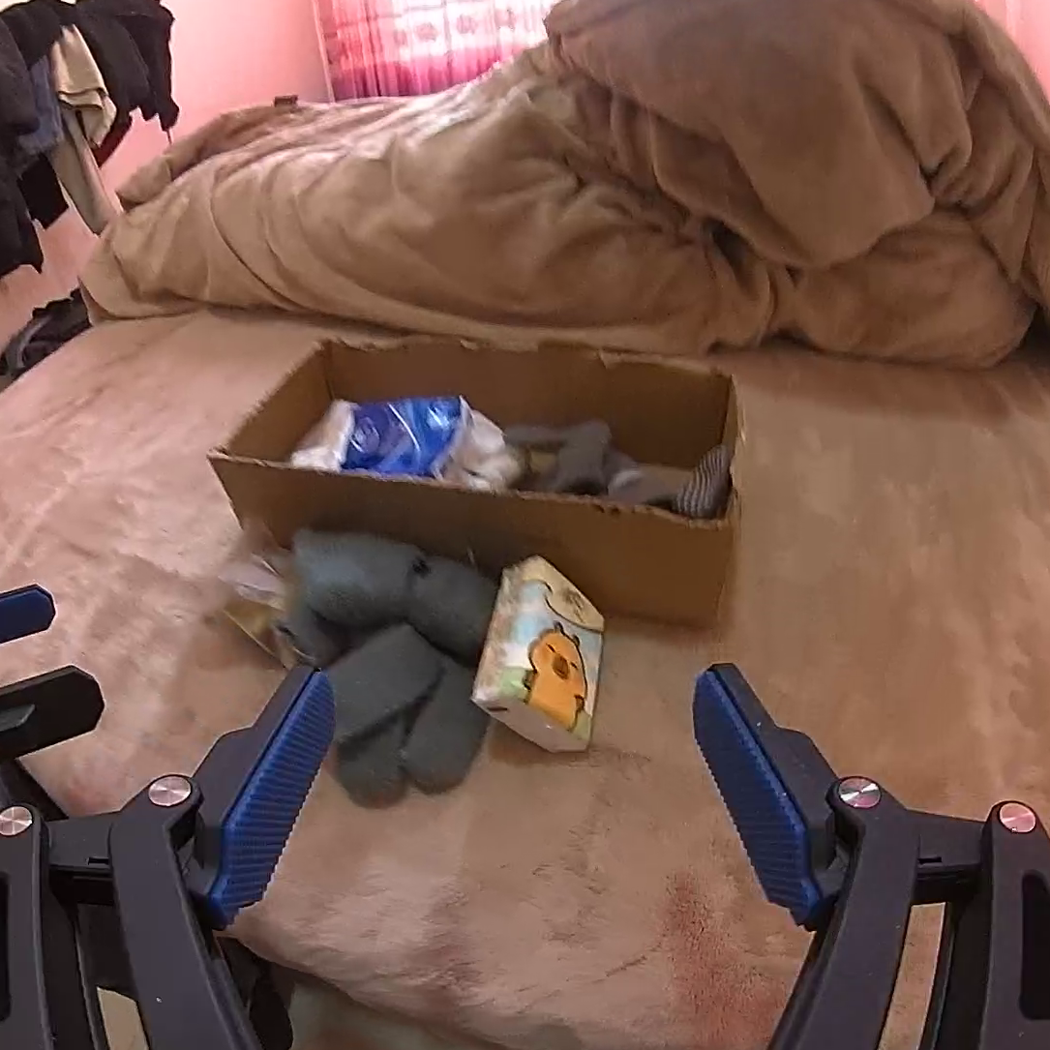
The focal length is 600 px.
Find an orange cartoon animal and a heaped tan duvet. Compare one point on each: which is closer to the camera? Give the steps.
Orange cartoon animal: at (557, 683), depth ≈ 21.1 cm
Heaped tan duvet: at (762, 129), depth ≈ 29.9 cm
Comparison: 21.1 < 29.9
Closer to the camera: orange cartoon animal
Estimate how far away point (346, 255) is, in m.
0.507
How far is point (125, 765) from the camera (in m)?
0.230
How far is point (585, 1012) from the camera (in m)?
0.155
